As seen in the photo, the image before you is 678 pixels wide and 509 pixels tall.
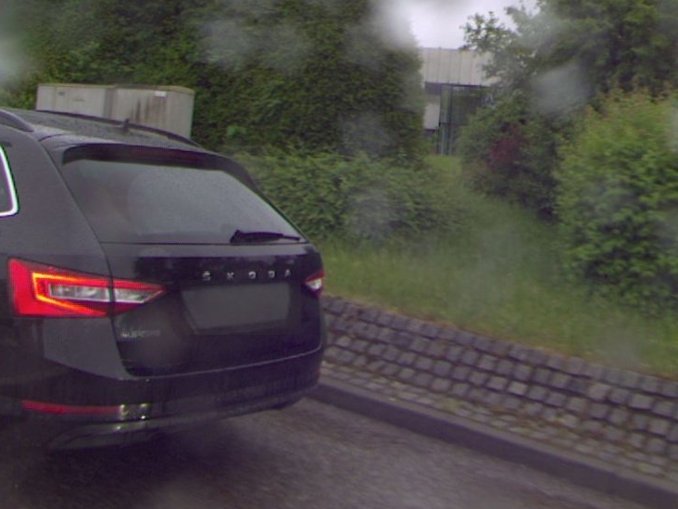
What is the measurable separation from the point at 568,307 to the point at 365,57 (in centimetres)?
403

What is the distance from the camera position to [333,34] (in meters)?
9.69

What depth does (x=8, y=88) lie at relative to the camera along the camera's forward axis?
1191cm

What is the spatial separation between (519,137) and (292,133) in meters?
5.75

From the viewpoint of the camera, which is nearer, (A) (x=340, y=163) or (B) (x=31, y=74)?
(A) (x=340, y=163)

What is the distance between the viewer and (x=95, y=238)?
3556mm

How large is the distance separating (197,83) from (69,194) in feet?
23.5

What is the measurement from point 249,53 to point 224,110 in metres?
0.69

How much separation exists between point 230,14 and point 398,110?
2259 mm

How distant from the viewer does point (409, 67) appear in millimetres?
9946

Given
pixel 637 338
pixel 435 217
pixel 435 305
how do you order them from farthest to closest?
pixel 435 217
pixel 435 305
pixel 637 338

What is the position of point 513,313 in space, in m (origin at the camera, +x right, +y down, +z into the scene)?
(1.23, 0.40, 6.36)

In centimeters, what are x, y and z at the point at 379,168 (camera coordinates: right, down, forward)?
(43, -85, 936)

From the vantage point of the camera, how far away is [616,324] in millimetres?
6196

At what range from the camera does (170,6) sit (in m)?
11.1

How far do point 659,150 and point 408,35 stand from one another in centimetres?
409

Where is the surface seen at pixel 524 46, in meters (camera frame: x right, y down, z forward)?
(2.95, -3.17, 14.12)

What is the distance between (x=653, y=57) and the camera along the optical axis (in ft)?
34.8

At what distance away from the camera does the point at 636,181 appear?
23.4 feet

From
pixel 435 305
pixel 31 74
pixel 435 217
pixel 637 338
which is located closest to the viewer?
pixel 637 338

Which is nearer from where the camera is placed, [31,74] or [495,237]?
[495,237]

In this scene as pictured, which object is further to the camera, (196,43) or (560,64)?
(560,64)

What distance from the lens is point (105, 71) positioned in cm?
1110
